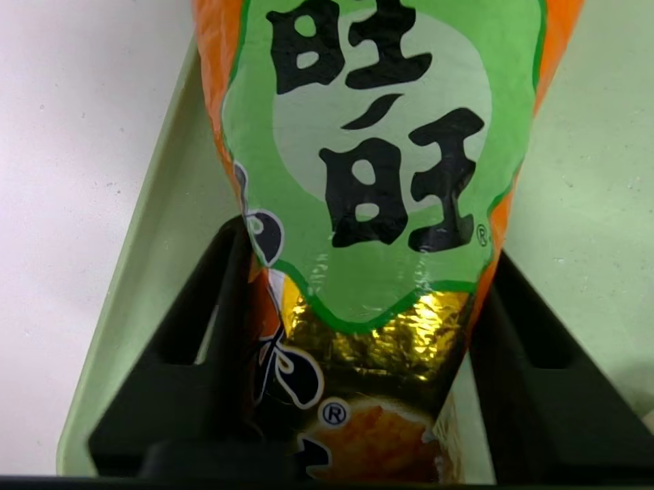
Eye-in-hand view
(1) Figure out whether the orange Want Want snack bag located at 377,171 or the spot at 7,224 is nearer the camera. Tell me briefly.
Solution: The orange Want Want snack bag located at 377,171 is the nearer one.
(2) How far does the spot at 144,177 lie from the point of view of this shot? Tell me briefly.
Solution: I'd say 14.5 centimeters.
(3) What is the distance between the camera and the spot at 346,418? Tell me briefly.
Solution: Somewhere near 8.3 centimeters.
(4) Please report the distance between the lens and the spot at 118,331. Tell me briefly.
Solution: Roughly 15.2 centimeters from the viewpoint.
